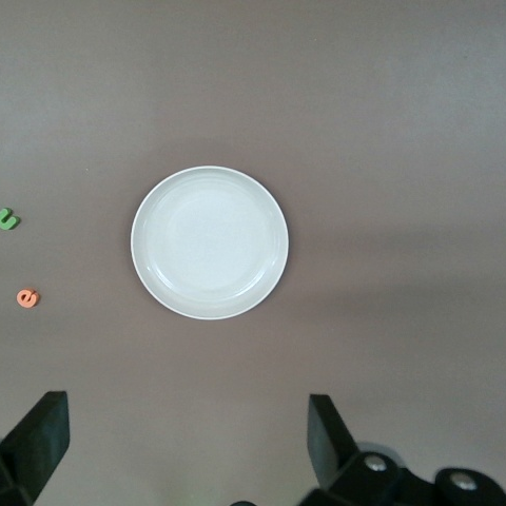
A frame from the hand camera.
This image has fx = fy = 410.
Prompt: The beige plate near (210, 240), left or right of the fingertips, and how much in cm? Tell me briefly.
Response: My estimate is 0.3 centimeters right.

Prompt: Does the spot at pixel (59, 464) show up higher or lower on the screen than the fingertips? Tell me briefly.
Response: In the 2D image, the spot at pixel (59, 464) appears lower than the fingertips.

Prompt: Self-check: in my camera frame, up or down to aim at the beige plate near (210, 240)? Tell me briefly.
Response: That's a move up.

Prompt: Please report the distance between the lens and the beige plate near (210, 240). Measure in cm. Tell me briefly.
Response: Around 53.5 centimeters.

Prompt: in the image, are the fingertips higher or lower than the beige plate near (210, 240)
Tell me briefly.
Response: The fingertips are lower in the image.

